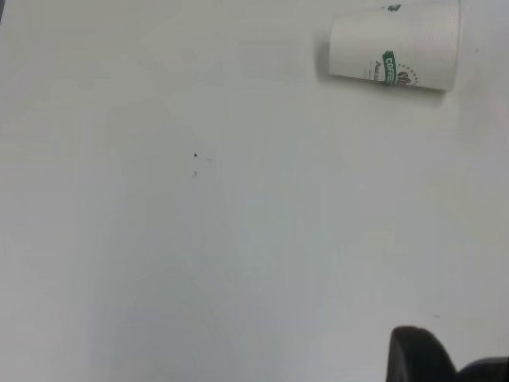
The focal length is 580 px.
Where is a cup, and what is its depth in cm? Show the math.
Pixel: (395, 46)
Edges: (329, 45), (458, 45)
Apparent size = 458 − 329 = 129 px
Physical size ≈ 11.5 cm
Distance = focal length × physical size / apparent size = 580 × 11.5 / 129 = 51.7 cm
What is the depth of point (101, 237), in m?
0.506
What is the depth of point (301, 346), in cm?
46.2
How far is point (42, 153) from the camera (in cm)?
54.6
